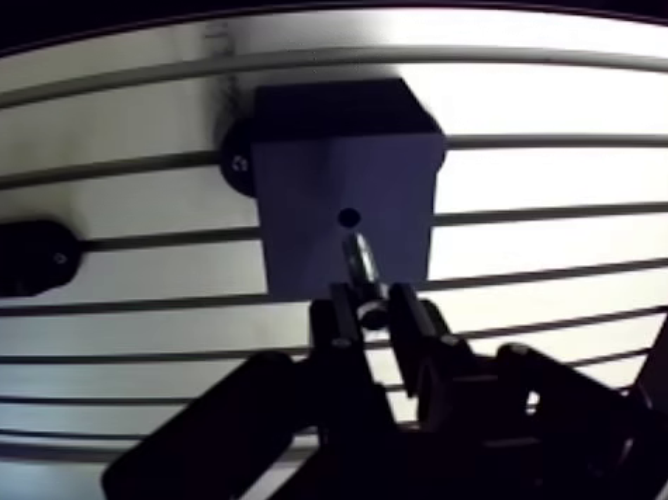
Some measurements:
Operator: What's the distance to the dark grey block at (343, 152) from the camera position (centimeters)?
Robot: 20.8 cm
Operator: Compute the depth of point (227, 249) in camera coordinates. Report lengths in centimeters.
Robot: 31.5 cm
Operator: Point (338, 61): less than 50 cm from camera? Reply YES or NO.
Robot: YES
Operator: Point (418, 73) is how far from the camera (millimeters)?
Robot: 262 mm
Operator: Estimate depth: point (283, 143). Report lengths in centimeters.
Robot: 20.3 cm
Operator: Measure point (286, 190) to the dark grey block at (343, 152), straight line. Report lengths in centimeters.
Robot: 2.8 cm
